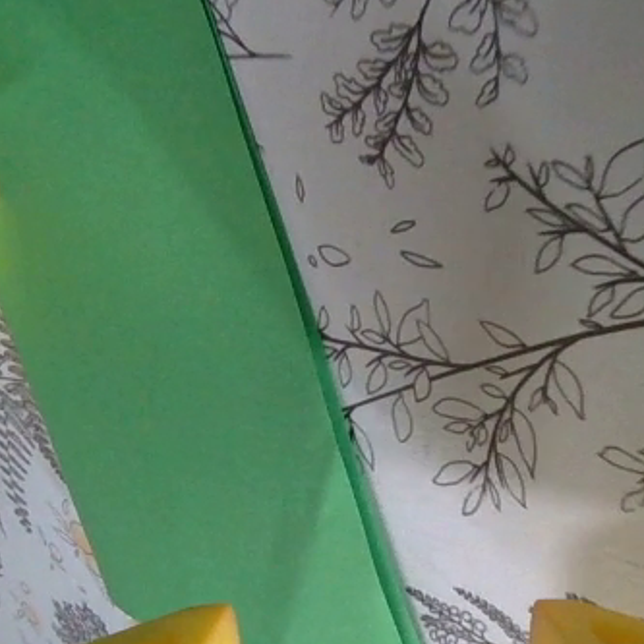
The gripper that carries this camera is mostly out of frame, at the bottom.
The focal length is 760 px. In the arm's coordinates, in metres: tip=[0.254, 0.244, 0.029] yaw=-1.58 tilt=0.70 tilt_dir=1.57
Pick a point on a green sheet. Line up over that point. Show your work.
Green sheet: pixel (43, 8)
Where the gripper would land: (468, 560)
Gap right in the picture ≈ -0.079 m
Gap up in the picture ≈ 0.071 m
Picture right, in the arm's axes = (cos(yaw), sin(yaw)) = (cos(-1.58), sin(-1.58)) = (-0.009, -1.000)
Picture up, in the arm's axes = (-sin(yaw), cos(yaw)) = (1.000, -0.009)
Move = gap right * picture right + gap up * picture up = -0.079 * (-0.009, -1.000) + 0.071 * (1.000, -0.009) = (0.072, 0.078) m
Target = tip + move = (0.254, 0.244) + (0.072, 0.078) = (0.326, 0.322) m
Distance to move = sqrt(0.072^2 + 0.078^2) = 0.106 m
Lined up before moving (within 0.02 m)? 0.106 >= 0.02, so no
